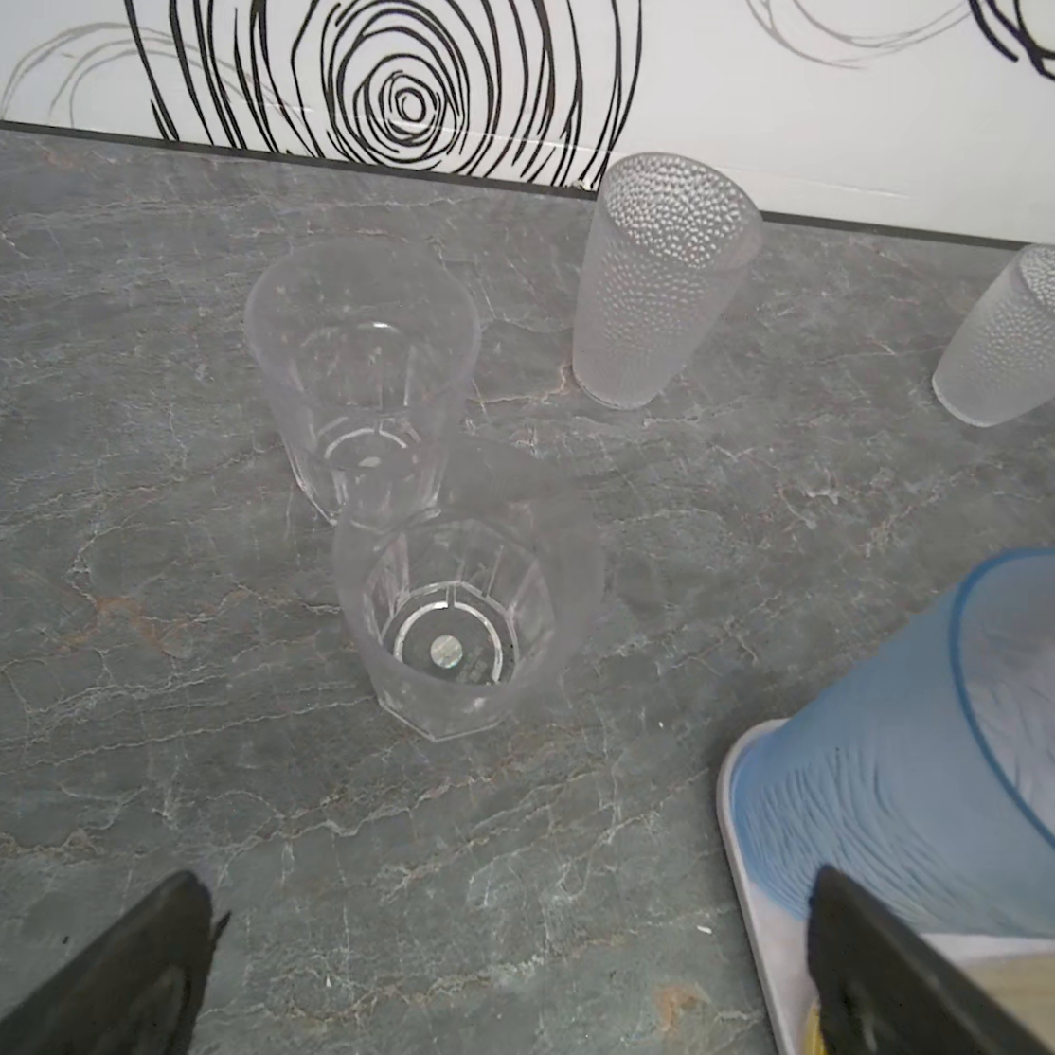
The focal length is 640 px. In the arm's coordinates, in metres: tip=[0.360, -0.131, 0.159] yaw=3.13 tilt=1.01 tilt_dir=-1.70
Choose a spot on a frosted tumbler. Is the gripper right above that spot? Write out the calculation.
Frosted tumbler: at (677, 225)
Going straight down, the gripper lands at: (422, 928)
Error right in the picture ~ 0.098 m
Error up in the picture ~ 0.270 m
Picture right, in the arm's axes = (cos(yaw), sin(yaw)) = (cos(3.13), sin(3.13)) = (-1.000, 0.012)
Picture up, in the arm's axes = (-sin(yaw), cos(yaw)) = (-0.012, -1.000)
Move = error right * picture right + error up * picture up = 0.098 * (-1.000, 0.012) + 0.270 * (-0.012, -1.000) = (-0.101, -0.269) m
Target = tip + move = (0.360, -0.131) + (-0.101, -0.269) = (0.259, -0.400) m
Length of the move = sqrt((-0.101)**2 + (-0.269)**2) = 0.287 m
Lined up (within 0.02 m)? 0.287 >= 0.02, so no
